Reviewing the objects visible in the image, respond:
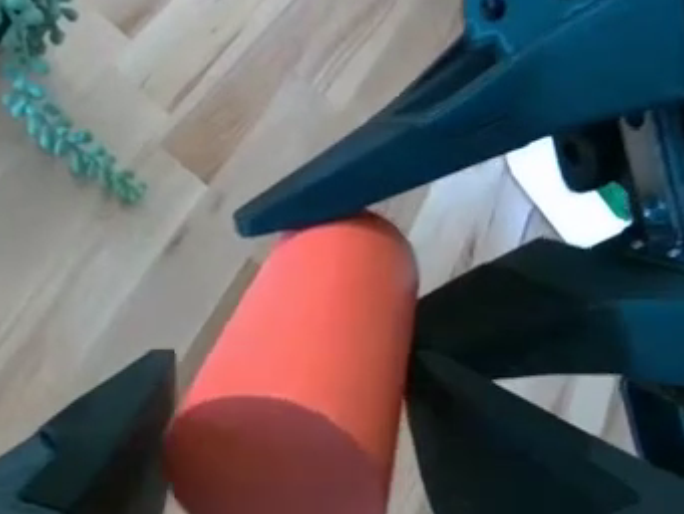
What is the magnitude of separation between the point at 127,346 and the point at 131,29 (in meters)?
0.195

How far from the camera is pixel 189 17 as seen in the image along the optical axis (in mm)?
413

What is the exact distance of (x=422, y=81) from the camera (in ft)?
0.463

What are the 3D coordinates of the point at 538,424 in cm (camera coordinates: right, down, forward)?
(2.3, 2.0, 8.2)

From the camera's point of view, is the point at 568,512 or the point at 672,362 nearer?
the point at 568,512

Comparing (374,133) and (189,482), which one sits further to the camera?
(374,133)

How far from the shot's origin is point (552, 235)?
0.566 m

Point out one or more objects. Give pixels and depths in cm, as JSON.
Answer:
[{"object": "red-orange round block", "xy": [311, 376], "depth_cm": 8.0}]

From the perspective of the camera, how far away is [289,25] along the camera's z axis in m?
0.463

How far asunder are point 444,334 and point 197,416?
6.8 centimetres

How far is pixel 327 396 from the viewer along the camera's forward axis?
0.258 ft

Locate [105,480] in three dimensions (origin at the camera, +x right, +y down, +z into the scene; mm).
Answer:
(-24, 23, 64)

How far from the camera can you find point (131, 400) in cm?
8.0

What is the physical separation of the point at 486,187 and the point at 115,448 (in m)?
0.493

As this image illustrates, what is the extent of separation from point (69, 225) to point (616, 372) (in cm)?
28.0

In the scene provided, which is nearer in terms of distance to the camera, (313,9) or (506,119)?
(506,119)

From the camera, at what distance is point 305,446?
78 mm

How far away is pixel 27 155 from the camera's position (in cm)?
32.5
